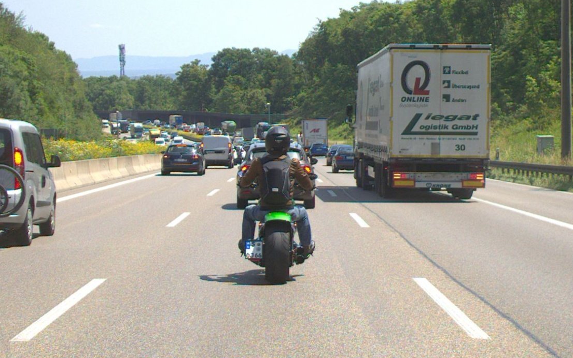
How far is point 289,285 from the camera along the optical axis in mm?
17902

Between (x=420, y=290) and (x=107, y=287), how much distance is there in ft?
10.7

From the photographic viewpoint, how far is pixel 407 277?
19872 mm

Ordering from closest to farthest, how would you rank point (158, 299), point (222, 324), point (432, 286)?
point (222, 324), point (158, 299), point (432, 286)

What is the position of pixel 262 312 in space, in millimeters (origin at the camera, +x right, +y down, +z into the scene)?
(-214, 1184, 15889)

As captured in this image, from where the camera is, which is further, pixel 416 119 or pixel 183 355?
pixel 416 119

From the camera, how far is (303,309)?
16174mm

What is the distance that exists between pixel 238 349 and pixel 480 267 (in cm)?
912

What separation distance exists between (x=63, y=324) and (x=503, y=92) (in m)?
30.4

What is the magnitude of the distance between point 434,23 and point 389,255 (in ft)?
68.1

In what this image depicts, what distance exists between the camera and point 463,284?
19.1 m

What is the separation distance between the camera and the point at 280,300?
17108 mm

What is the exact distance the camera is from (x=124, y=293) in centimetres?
1776

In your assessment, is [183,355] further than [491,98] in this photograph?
No

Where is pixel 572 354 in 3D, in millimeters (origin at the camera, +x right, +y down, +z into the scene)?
(2071, 1263, 12860)

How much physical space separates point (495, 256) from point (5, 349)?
39.4 feet

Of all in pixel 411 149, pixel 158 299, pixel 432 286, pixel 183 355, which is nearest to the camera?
pixel 183 355

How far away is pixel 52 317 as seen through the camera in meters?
15.4

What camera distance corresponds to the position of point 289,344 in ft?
43.7

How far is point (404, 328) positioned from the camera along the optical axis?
575 inches

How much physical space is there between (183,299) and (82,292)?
129cm

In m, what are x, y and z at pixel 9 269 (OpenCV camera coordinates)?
(-3.26, 1.06, 20.92)
